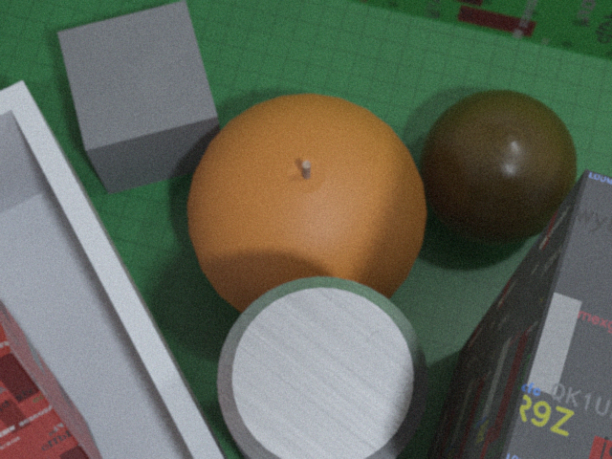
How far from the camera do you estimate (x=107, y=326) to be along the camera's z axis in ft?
1.346

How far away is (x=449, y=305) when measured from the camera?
41.6cm

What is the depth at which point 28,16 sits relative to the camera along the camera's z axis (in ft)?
1.481

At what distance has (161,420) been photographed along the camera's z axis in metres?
0.400

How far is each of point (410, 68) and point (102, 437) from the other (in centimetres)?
18.7

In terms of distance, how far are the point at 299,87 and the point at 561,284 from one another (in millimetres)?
240

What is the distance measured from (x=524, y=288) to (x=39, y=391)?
150mm

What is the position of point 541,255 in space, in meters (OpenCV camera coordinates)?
(0.054, 0.006, 0.252)

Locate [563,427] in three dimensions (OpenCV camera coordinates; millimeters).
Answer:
(49, 38, 209)

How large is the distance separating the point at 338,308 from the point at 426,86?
18.6 centimetres

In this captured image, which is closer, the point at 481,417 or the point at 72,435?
the point at 481,417

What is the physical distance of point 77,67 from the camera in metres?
0.393

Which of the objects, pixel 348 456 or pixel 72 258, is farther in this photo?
pixel 72 258

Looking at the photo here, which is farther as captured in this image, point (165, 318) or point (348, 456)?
point (165, 318)

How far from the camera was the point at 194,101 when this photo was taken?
389 millimetres

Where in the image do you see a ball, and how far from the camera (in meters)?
(497, 166), 0.374 meters

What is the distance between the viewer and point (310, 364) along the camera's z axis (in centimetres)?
27.4

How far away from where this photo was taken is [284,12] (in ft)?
1.482
